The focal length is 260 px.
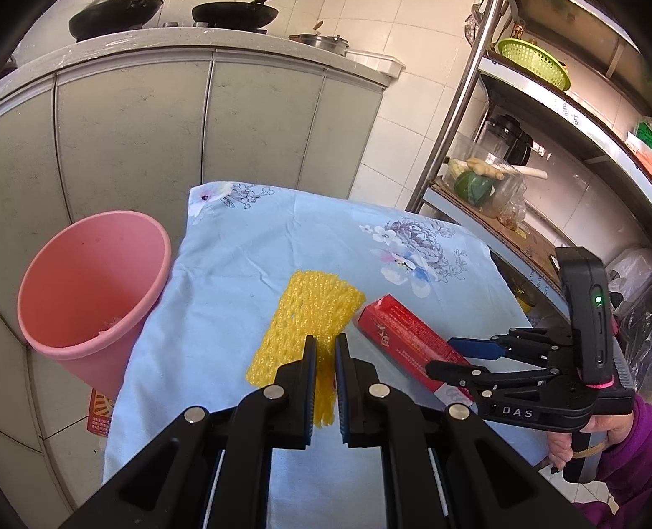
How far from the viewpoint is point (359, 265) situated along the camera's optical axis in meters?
0.327

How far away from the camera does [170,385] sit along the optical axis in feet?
0.499

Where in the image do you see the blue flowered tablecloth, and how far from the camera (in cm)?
[253, 262], 27.9 cm

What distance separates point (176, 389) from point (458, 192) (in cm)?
66.1

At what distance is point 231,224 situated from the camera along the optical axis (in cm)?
31.7

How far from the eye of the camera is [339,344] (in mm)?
107

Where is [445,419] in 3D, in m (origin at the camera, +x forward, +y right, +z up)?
(0.061, 0.036, -0.046)

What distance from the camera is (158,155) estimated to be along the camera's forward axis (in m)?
0.502

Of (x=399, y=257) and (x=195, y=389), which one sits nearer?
(x=195, y=389)

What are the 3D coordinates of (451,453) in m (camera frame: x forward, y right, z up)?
(0.051, 0.035, -0.052)

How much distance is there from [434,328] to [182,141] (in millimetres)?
675

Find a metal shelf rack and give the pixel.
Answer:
[537,133]

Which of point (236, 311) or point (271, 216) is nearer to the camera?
point (236, 311)

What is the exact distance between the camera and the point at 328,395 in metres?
0.116

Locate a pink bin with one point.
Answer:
(85, 287)

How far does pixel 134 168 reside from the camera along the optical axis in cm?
47.0

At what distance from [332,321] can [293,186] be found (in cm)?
90.8

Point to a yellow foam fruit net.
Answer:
(307, 321)

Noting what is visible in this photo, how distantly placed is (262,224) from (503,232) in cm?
54.4

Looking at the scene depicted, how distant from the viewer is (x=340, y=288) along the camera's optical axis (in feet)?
0.426

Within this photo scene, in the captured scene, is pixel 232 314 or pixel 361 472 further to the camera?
pixel 232 314
